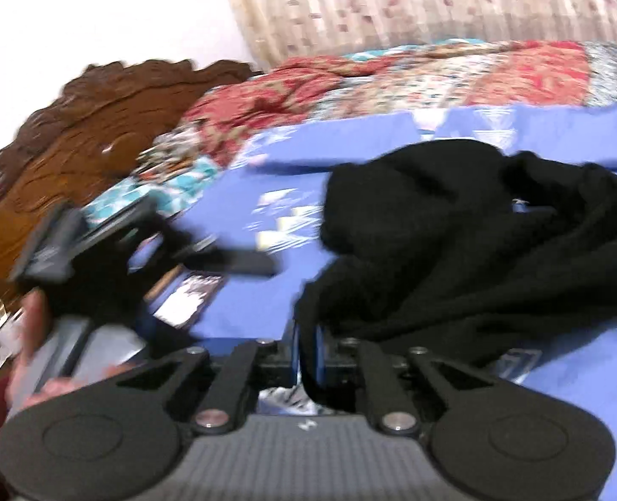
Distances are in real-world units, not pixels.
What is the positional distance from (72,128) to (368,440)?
1.24m

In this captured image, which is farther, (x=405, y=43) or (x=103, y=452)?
(x=405, y=43)

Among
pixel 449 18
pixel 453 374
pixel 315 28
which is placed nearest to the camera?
pixel 453 374

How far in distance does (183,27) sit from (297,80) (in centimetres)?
79.8

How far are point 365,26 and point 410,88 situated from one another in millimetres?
805

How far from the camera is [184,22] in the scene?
1.14m

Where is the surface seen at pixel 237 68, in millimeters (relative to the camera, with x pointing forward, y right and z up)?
(1357, -348, 903)

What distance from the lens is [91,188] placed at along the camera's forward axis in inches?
35.20

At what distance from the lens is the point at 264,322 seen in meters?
0.31

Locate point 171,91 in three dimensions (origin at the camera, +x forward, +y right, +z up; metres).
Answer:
(1.106, -0.565, 0.657)

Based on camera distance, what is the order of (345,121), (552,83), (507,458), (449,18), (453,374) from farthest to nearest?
(449,18)
(345,121)
(552,83)
(453,374)
(507,458)

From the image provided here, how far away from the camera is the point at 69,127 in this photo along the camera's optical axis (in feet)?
2.69

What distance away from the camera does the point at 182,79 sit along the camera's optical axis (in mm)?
1139

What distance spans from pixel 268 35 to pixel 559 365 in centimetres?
172.3

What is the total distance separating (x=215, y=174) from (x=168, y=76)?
2.050 ft

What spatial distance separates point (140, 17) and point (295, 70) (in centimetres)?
81.0

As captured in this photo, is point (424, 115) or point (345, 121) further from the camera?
point (345, 121)

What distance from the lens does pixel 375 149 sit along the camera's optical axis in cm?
55.3

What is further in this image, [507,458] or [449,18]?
[449,18]

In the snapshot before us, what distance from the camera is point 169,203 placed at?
2.562 ft

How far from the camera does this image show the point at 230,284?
389 millimetres

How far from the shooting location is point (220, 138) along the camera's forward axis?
2.988 feet

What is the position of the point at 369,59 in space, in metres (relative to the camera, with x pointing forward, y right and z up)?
(1.098, 0.248, 0.772)
